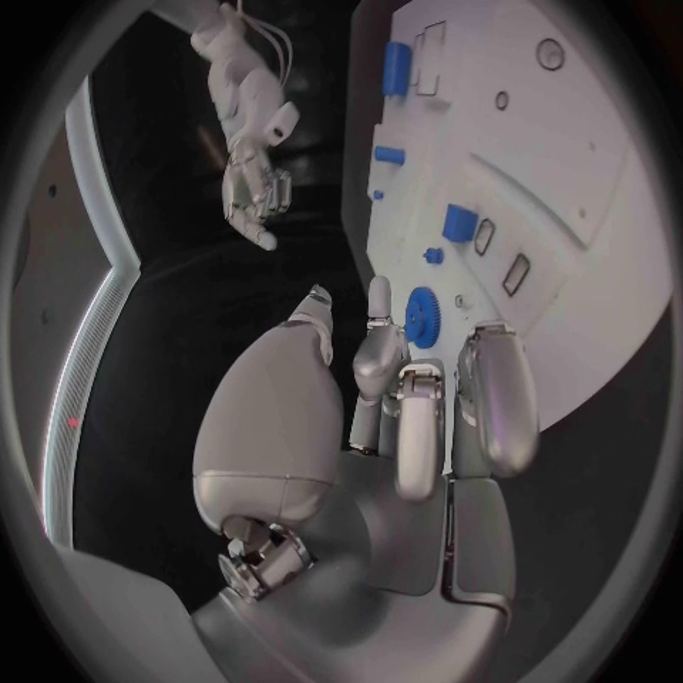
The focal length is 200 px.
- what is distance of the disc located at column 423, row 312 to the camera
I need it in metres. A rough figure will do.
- approx. 0.21 m
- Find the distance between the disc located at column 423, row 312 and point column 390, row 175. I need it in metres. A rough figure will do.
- approx. 0.17 m
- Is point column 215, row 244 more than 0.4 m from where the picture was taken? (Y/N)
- Y
